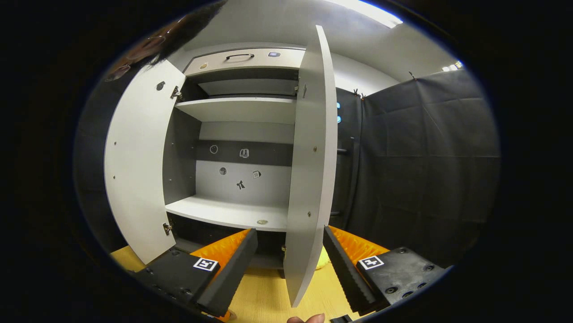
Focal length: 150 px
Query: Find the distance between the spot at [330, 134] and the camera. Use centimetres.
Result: around 15.5 centimetres
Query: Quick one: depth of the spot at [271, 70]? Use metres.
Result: around 0.428 metres
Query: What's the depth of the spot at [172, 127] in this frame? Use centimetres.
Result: around 41.3 centimetres
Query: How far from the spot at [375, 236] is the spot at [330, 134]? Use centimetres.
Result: around 111.2 centimetres
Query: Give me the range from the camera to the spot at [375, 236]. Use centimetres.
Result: around 81.1 centimetres
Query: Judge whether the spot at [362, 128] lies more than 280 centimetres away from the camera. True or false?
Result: false
